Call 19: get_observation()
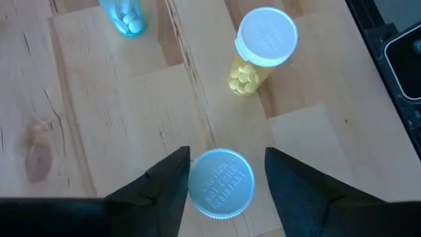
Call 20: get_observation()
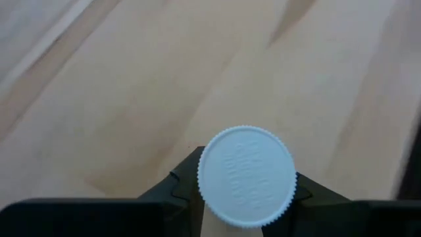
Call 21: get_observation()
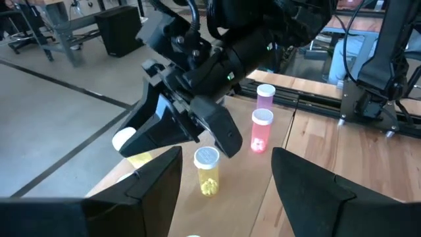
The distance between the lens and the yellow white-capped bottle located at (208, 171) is 8.7 inches.
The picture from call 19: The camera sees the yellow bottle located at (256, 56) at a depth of 3.7 inches.
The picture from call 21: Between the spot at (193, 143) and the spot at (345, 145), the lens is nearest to the spot at (193, 143).
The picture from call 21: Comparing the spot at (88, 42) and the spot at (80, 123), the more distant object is the spot at (88, 42).
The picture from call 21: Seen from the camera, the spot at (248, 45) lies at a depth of 8.7 inches.
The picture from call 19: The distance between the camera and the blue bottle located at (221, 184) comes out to 3.3 inches.
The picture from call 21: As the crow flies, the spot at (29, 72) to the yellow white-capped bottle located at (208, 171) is 139.3 inches.
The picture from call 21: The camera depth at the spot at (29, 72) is 108.2 inches.
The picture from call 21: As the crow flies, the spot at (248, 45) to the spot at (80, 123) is 81.8 inches.
